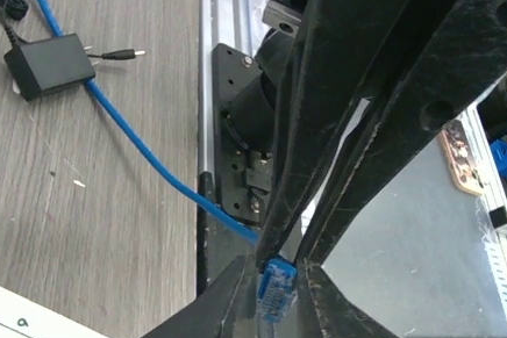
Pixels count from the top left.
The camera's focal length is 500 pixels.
width of the plug @ <48, 63> in scene (mm) ... 37
the plug @ <48, 63> long side (mm) ... 55
estimated depth of the plug @ <48, 63> (mm) ... 355
